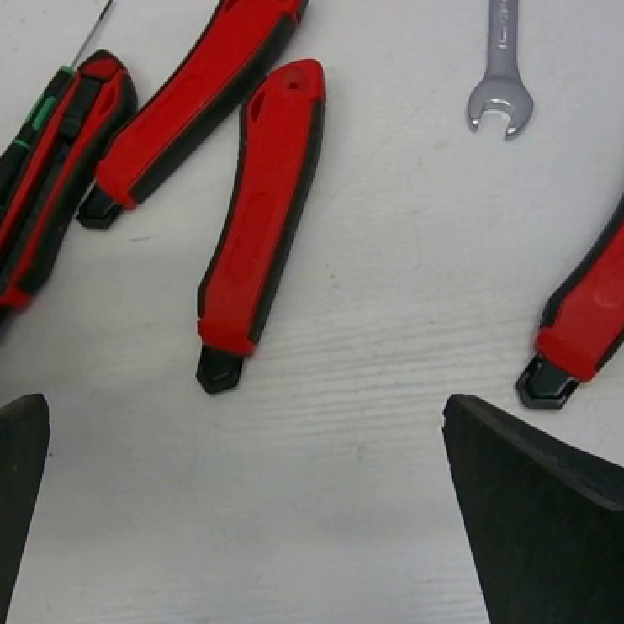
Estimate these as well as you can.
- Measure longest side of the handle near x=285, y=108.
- 15.8 cm
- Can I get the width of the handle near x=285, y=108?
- 3.0 cm
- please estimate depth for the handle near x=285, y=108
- 30.3 cm
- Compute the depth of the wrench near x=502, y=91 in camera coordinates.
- 30.6 cm
